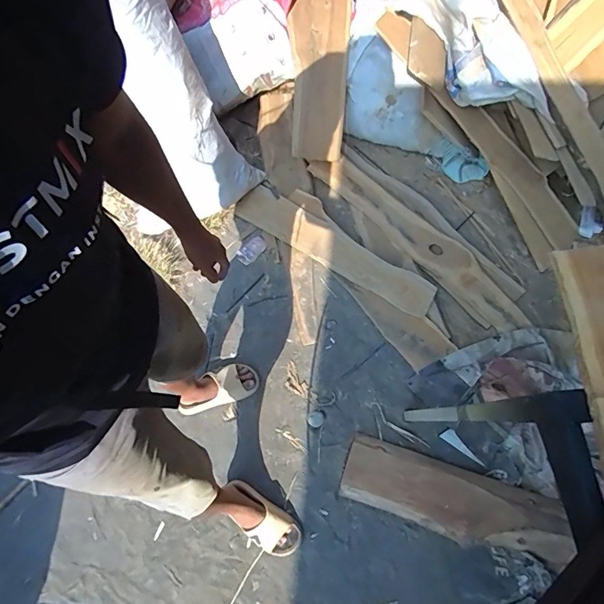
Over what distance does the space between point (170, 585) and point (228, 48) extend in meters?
1.667

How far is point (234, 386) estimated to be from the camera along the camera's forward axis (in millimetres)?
1325

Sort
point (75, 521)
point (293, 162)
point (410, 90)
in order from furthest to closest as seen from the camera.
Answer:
point (293, 162), point (410, 90), point (75, 521)

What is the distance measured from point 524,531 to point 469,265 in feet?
2.775

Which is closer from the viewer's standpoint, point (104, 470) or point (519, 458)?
point (104, 470)

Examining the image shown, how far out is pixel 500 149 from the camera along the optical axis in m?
1.472

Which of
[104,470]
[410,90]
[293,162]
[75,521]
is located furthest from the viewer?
[293,162]

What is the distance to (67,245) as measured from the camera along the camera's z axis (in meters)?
0.296

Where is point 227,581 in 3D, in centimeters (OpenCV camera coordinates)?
(-21.0, 78.8, 116.1)

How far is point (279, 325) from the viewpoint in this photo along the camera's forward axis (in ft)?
4.692

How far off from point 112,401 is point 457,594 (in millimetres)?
1144

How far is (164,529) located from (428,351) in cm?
97.5

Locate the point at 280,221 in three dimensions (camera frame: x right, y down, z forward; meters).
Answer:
(-0.077, -0.293, 1.544)

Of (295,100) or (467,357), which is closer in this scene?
(467,357)

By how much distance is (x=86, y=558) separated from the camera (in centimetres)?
119.9

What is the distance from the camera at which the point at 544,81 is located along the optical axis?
1355mm

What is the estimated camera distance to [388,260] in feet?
4.812

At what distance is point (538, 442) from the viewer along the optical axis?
1232 millimetres

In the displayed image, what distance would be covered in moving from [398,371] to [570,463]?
78.0 cm

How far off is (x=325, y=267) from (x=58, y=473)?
106.5cm

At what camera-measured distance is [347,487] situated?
1214 millimetres

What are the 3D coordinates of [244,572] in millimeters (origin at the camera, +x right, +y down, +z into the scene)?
(-162, 770, 1169)

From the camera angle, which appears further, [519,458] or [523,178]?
[523,178]
